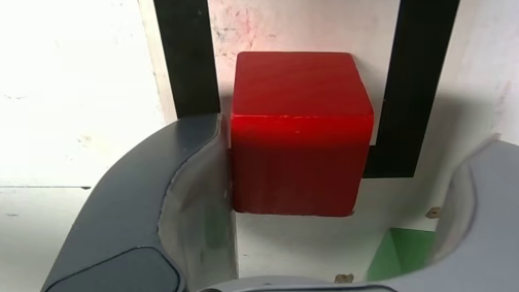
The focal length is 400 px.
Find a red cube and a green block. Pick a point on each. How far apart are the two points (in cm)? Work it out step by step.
Red cube: pixel (303, 110), depth: about 10.7 cm
Green block: pixel (404, 250), depth: about 18.5 cm
Difference in the image plane: about 8.4 cm
Depth difference = 18.5 - 10.7 = 7.8 cm
Total distance = sqrt(difference in the image plane^2 + depth difference^2) = sqrt(8.4^2 + 7.8^2) = 11.5 cm
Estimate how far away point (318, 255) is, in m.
0.212
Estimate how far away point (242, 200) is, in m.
0.123
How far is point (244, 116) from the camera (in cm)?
10.7
